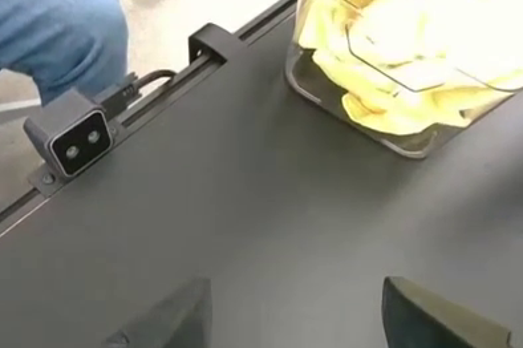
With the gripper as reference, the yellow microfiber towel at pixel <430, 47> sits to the right.
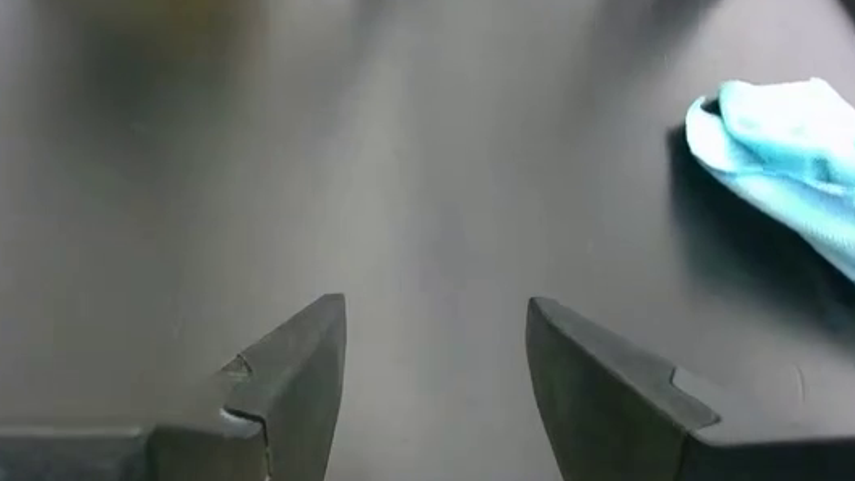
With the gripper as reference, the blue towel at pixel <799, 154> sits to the right.
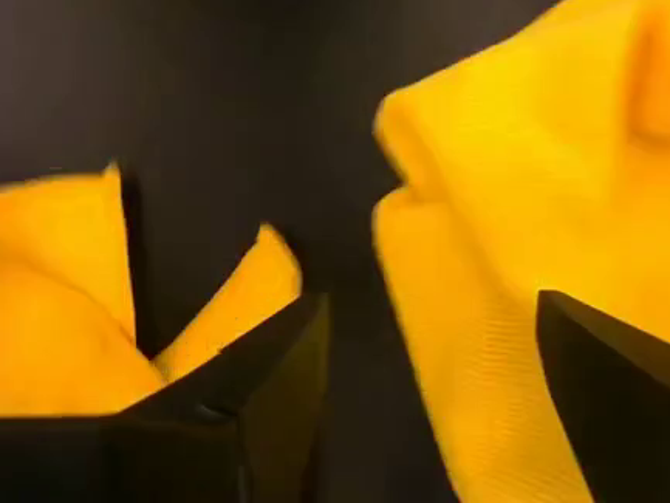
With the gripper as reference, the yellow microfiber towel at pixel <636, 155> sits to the right.
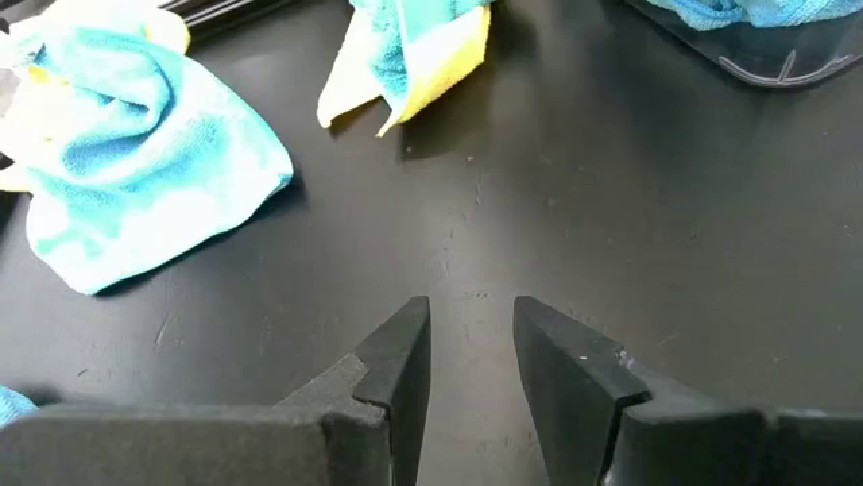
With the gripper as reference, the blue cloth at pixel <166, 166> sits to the left.
